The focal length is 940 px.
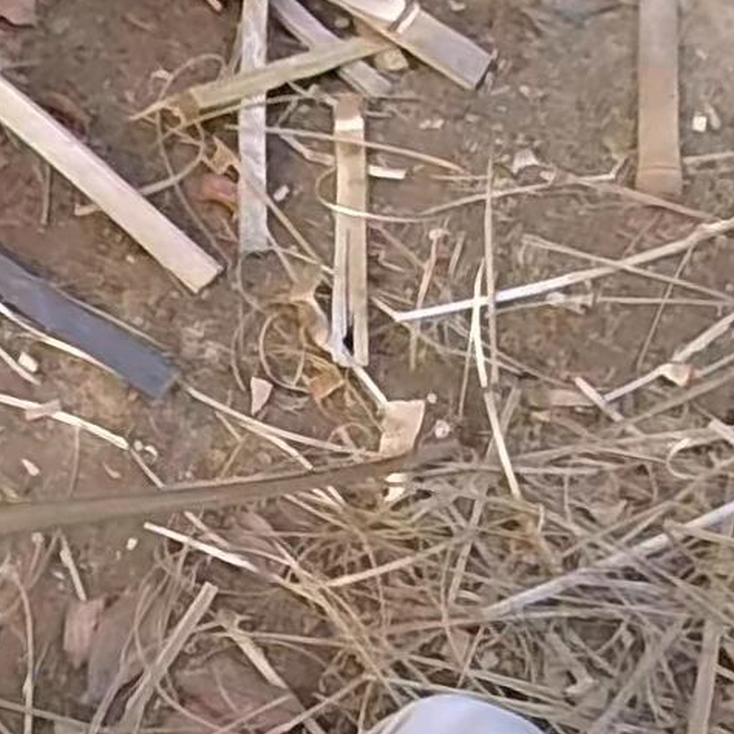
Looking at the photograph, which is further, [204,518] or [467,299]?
[467,299]

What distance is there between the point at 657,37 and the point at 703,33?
6.5cm

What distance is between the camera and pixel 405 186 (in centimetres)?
99.2

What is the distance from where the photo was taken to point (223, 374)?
84.9cm

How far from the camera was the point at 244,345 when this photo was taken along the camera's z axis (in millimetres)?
866

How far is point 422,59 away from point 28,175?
445mm

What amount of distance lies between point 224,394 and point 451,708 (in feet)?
1.274

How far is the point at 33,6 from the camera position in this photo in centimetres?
108.4

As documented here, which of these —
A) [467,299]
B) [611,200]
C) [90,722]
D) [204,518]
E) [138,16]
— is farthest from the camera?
[138,16]

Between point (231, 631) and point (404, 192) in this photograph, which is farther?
point (404, 192)

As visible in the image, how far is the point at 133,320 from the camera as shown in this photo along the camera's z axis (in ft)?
2.857

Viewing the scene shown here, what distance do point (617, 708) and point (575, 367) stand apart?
0.321 m

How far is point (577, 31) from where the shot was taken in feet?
3.748

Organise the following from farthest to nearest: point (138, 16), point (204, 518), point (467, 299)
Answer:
point (138, 16) > point (467, 299) > point (204, 518)

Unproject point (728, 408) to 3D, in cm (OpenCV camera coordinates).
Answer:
(32.1, 4.0, 87.7)

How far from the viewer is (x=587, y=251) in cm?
96.8

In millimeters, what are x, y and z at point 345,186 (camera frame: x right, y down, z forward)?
(-24, -182, 987)

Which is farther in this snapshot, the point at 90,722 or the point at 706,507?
the point at 706,507

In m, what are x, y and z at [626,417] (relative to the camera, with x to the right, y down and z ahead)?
(0.228, 0.047, 0.859)

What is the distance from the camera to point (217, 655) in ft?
2.303

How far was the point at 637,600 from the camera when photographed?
76.7 centimetres

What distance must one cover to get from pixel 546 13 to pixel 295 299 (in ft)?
1.663

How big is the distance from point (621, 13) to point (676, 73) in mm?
111
